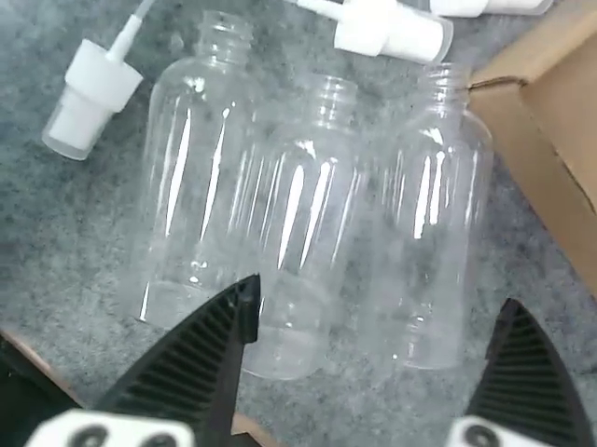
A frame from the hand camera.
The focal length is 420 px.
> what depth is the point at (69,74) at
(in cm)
15.6 centimeters
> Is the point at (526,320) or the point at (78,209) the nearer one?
the point at (526,320)
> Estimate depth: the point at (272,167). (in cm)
18.2 centimeters
